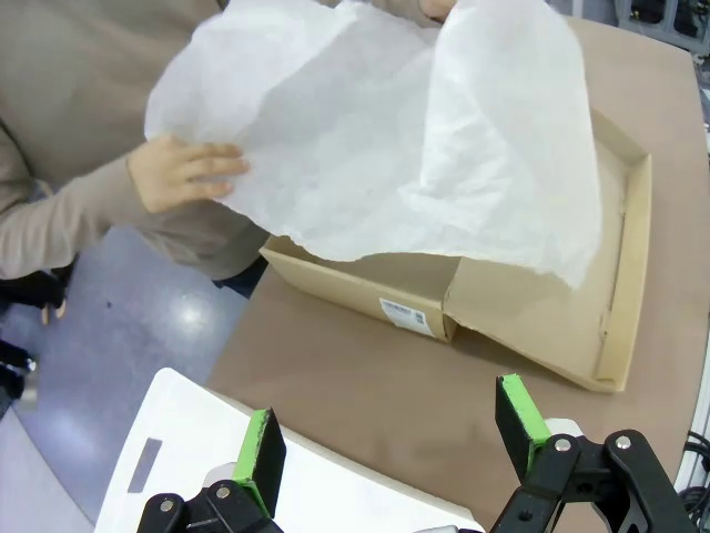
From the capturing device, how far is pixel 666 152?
1.548ft

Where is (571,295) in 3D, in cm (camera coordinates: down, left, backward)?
(2.5, -23.6, -39.6)

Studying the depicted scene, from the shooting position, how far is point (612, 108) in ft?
1.74

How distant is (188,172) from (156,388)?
221mm

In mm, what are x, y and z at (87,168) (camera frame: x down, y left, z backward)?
(-139, 356, -440)

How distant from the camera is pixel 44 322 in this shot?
205.6cm

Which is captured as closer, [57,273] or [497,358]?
[497,358]

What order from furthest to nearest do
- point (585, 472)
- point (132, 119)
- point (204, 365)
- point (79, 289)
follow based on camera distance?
point (79, 289) > point (204, 365) > point (132, 119) > point (585, 472)

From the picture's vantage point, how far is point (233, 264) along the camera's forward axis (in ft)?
2.40

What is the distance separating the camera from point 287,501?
0.42 m

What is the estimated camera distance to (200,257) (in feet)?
2.22

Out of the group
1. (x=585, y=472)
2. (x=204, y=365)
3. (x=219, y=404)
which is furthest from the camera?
(x=204, y=365)

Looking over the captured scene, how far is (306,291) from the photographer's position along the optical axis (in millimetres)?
514

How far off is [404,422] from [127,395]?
5.713 ft

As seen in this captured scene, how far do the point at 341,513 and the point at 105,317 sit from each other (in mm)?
2024

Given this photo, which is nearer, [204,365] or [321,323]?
[321,323]

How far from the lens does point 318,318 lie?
517 millimetres

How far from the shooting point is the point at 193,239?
2.054ft

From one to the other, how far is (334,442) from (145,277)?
6.061 feet

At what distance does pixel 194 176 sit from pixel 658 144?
0.65 meters

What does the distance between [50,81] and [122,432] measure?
1.76 meters

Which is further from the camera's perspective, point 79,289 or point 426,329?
point 79,289

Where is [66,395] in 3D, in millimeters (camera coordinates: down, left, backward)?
(694, 1632, -1786)
